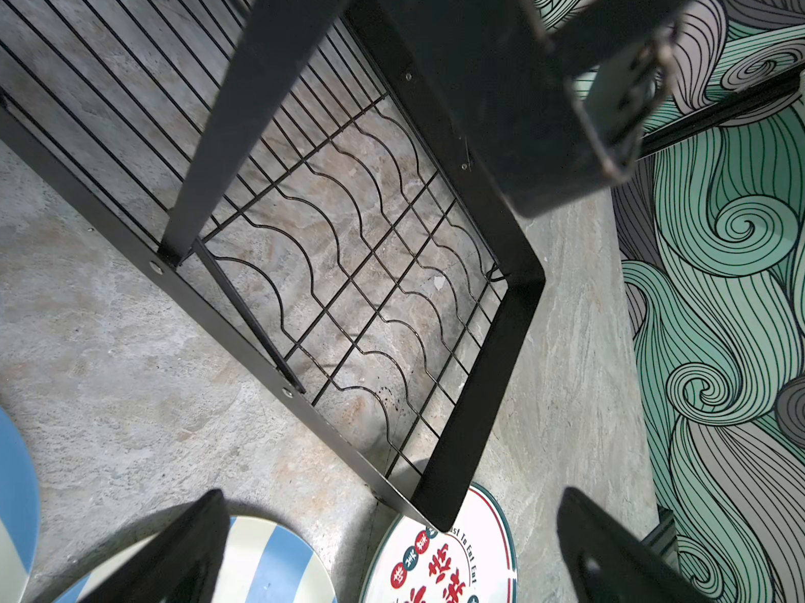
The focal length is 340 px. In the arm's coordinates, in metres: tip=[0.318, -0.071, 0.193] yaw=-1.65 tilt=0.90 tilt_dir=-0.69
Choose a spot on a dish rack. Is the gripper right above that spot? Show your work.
Dish rack: at (357, 271)
Going straight down, the gripper lands at: (240, 431)
Gap right in the image ≈ 0.078 m
Gap up in the image ≈ 0.119 m
Image right, in the arm's axes = (cos(yaw), sin(yaw)) = (cos(-1.65), sin(-1.65)) = (-0.079, -0.997)
Image up, in the arm's axes = (-sin(yaw), cos(yaw)) = (0.997, -0.079)
Move = gap right × image right + gap up × image up = 0.078 × (-0.079, -0.997) + 0.119 × (0.997, -0.079) = (0.112, -0.087) m
Goal = tip + move = (0.318, -0.071) + (0.112, -0.087) = (0.430, -0.158) m
Length of the move = √(0.112² + (-0.087)²) = 0.142 m
Lined up (within 0.02 m)? 0.142 ≥ 0.02, so no
